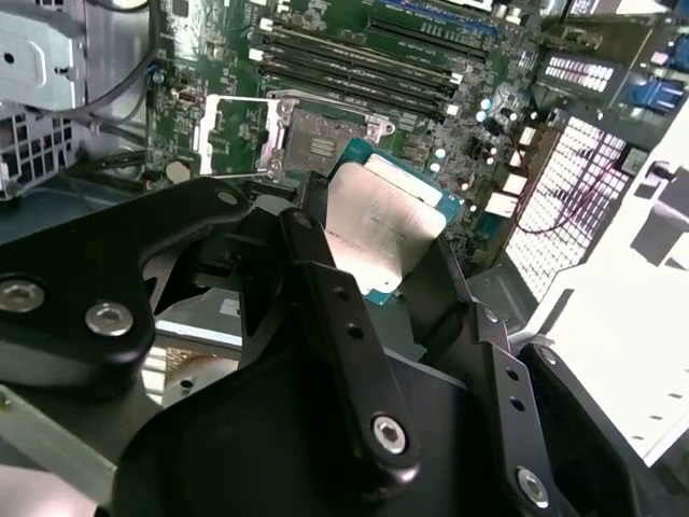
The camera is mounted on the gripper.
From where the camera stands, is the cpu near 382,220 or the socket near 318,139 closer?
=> the cpu
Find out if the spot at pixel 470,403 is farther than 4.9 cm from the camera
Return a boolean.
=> true
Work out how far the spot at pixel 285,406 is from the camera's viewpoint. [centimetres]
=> 7.0 cm
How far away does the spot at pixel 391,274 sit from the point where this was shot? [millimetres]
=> 161 mm
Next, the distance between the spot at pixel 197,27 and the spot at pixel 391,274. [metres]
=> 0.256 m
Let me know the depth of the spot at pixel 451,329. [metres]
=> 0.126 m
